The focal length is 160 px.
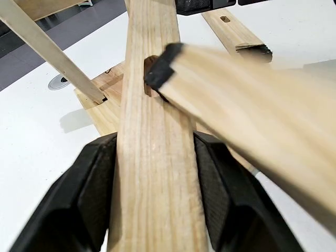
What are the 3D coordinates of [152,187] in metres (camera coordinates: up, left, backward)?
(-0.025, 0.006, -0.072)

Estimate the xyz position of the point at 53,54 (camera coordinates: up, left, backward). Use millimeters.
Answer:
(76, 111, -156)

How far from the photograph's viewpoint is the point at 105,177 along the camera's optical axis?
0.068m

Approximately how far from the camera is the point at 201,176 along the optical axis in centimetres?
7.4

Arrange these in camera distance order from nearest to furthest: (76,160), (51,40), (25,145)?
(76,160)
(51,40)
(25,145)

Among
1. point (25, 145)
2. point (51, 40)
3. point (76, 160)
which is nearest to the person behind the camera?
point (76, 160)

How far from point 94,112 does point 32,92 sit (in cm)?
25.0

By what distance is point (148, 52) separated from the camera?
0.358 ft

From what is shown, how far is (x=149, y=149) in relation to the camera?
0.080 m

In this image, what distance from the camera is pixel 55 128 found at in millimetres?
260

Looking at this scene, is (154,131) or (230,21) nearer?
(154,131)

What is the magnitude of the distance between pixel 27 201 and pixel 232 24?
418 millimetres

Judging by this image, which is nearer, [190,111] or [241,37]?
[190,111]

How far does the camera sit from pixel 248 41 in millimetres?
247

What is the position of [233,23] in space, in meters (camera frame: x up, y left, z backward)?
(0.203, -0.126, -0.296)

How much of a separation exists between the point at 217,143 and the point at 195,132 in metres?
0.016

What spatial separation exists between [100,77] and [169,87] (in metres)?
0.192

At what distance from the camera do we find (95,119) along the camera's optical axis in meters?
0.206

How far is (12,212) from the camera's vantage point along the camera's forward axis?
0.183 metres

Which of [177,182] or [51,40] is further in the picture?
[51,40]

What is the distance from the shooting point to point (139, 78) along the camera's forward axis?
0.322 feet
